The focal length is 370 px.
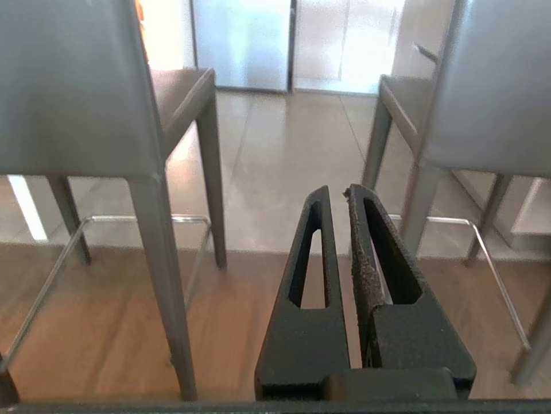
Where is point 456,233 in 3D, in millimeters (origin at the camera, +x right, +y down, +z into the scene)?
(627, 93, 1232)

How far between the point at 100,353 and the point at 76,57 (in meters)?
0.696

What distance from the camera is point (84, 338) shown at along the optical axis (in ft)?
2.953

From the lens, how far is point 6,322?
935mm

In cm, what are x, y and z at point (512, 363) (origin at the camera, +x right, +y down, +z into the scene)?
(55.8, 36.9, 81.6)

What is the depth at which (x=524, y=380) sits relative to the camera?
0.753m

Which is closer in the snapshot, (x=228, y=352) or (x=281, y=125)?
(x=228, y=352)

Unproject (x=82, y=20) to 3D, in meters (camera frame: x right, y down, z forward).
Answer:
(-0.184, -0.179, 0.378)

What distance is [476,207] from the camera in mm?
1403

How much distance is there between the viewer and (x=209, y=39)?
2358 mm

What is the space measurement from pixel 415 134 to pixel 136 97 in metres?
0.388

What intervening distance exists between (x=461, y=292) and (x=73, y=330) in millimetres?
1001

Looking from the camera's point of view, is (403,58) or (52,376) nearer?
(52,376)

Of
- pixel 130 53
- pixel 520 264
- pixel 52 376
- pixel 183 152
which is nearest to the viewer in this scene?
pixel 130 53

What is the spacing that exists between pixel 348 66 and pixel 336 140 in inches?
33.84

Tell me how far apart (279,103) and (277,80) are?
0.230 m

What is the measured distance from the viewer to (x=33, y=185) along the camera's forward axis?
1.117 meters

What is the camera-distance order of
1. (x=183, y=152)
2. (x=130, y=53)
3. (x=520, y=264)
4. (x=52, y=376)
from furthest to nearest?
(x=183, y=152) → (x=520, y=264) → (x=52, y=376) → (x=130, y=53)

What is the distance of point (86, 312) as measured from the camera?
0.962m

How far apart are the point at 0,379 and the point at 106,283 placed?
1.124 feet

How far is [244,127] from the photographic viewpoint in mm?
1998

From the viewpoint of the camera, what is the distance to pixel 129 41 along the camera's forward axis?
0.390 meters
